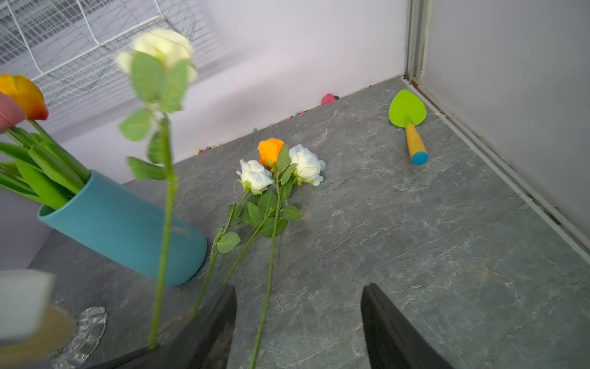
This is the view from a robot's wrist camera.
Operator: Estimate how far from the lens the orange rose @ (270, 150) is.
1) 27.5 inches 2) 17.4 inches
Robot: 2
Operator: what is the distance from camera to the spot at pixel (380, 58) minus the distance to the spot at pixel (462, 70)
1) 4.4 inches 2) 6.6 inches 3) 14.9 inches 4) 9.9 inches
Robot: 1
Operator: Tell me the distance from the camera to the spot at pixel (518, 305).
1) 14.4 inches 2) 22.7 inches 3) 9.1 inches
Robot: 3
